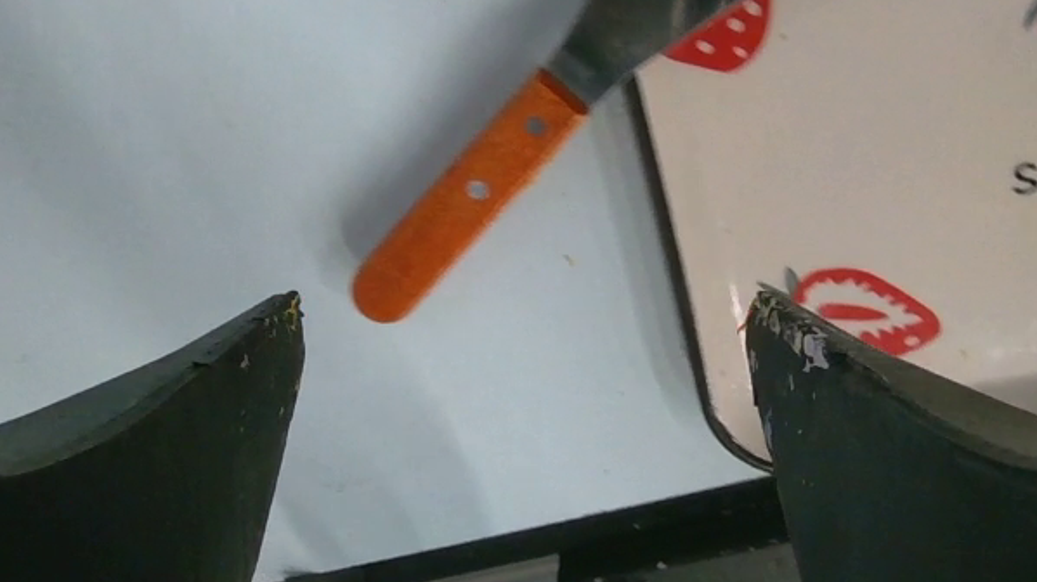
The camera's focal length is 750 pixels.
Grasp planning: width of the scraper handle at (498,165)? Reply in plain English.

The scraper handle at (498,165): about 2.4 cm.

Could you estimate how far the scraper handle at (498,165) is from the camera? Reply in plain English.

Somewhere near 25.3 cm.

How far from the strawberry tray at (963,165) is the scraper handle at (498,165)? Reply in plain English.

Close to 16.1 cm.

